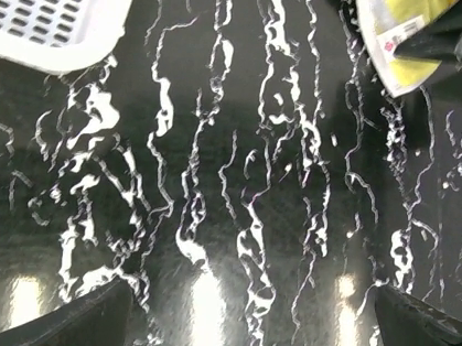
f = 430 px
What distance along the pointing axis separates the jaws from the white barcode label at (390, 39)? 14.3 in
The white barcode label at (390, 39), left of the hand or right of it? right
